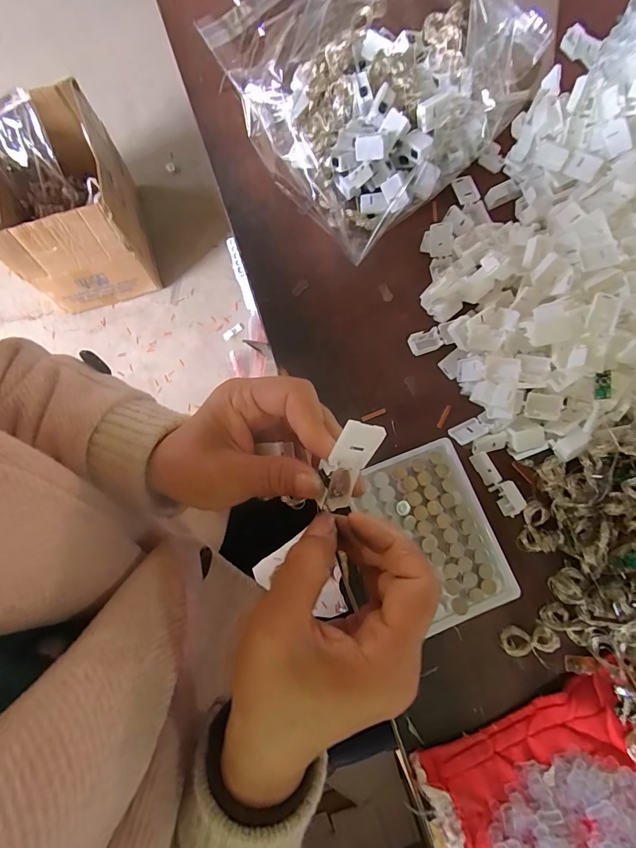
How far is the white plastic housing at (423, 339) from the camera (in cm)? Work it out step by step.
Endpoints: (408, 347), (440, 336)
True size ≈ 3.0 cm
Apparent size = √((440 − 408)² + (347 − 336)²) = 34 px
Focal length ≈ 400 px
Distance = focal length × true size / apparent size = 400 × 3.0 / 34 = 35.3 cm
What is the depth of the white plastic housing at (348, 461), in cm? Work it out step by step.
Endpoints: (365, 423), (323, 509)
True size ≈ 4.8 cm
Apparent size = √((365 − 323)² + (509 − 423)²) = 96 px
Distance = focal length × true size / apparent size = 400 × 4.8 / 96 = 20.0 cm
